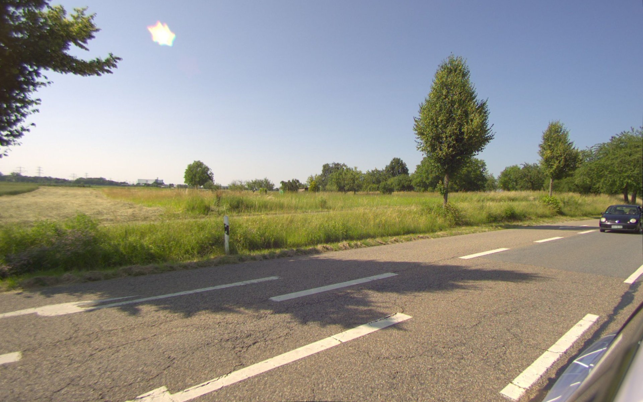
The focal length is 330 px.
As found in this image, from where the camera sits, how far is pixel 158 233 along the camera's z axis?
31.1ft

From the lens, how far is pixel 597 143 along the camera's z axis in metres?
50.5

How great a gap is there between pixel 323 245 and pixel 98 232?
610 centimetres

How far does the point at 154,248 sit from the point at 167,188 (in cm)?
1312

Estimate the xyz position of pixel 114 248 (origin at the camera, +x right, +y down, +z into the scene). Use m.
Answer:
(-4.89, 1.19, 8.03)

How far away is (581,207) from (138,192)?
4409cm

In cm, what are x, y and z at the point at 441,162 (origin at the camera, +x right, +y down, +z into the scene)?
(750, -201, 2003)

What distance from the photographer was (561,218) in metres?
27.6

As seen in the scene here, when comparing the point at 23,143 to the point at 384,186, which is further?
the point at 384,186

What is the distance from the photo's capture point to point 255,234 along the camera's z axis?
11110mm

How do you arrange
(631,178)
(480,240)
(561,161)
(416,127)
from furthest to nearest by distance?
1. (631,178)
2. (561,161)
3. (416,127)
4. (480,240)

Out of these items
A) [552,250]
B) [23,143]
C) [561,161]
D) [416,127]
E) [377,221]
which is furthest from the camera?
[561,161]

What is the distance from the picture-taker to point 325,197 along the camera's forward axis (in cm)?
2129

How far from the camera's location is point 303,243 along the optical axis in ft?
38.9

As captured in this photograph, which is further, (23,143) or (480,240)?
(480,240)

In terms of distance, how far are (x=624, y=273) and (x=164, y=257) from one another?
1077 cm

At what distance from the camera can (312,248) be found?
9841mm

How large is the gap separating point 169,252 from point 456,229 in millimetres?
13887

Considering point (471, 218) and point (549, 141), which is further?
point (549, 141)

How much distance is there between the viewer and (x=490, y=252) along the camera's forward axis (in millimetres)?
9746

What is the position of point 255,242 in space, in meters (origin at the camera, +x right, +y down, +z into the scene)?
(-2.03, 1.45, 11.00)

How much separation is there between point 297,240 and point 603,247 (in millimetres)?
10229

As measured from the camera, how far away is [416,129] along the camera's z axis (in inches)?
786
